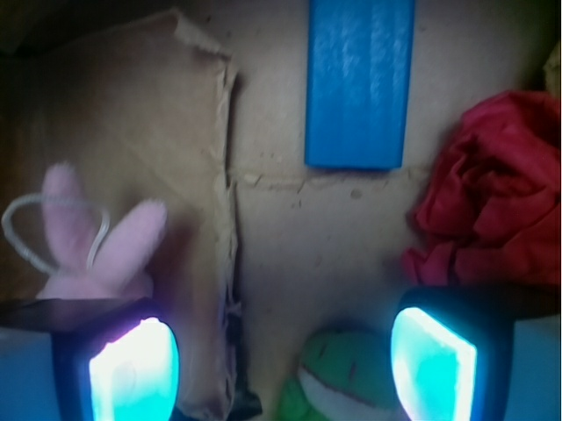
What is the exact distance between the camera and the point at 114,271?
8.9 centimetres

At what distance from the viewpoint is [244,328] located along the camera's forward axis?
0.124 metres

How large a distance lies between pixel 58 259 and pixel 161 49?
0.283 feet

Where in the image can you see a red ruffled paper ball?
(487, 210)

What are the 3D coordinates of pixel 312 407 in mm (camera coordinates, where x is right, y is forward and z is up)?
(15, 93, -65)

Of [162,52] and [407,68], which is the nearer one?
[407,68]

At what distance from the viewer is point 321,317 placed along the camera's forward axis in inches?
4.58

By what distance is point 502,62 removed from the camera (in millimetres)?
88

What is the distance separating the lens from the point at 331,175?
0.354 feet

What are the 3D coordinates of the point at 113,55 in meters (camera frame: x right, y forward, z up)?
(-0.064, 0.116, 0.067)

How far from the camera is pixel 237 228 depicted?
0.390 ft

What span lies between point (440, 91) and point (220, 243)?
0.313 feet

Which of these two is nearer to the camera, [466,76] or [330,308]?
[466,76]

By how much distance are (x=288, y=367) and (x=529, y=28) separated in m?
0.157

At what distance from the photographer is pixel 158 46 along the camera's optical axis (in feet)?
0.363

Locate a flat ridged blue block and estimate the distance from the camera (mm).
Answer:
(360, 83), 84 mm

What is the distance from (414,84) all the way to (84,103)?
0.135m

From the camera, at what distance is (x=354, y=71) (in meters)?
0.083

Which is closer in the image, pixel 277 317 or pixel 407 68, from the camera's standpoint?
pixel 407 68
